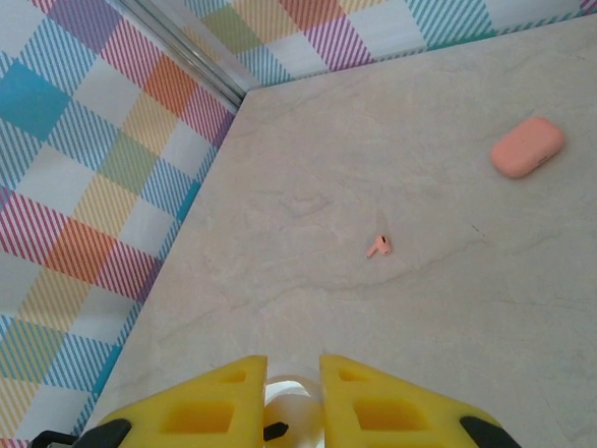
Find the depth of the loose salmon-pink earbud seen at (378, 246). Answer in cm. Use a full sentence.
Relative to the camera, the loose salmon-pink earbud seen at (378, 246) sits at a depth of 43.8 centimeters.
Find the depth of the closed pink case seen at (527, 147). Answer in cm. Use a full sentence.
Relative to the camera, the closed pink case seen at (527, 147) sits at a depth of 37.9 centimeters.
Find the depth of the pale marbled counter seen at (423, 316). Answer in cm. Use a full sentence.
Relative to the camera, the pale marbled counter seen at (423, 316) sits at a depth of 38.5 centimeters.
